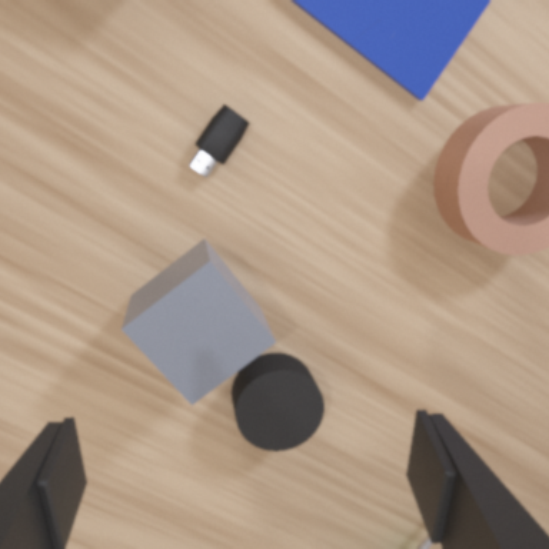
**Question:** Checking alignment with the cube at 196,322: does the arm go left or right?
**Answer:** left

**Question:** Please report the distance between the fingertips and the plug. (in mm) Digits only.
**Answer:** 114

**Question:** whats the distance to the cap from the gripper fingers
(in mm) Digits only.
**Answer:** 103

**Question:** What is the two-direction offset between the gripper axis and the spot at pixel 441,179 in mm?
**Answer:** right: 75 / up: 20

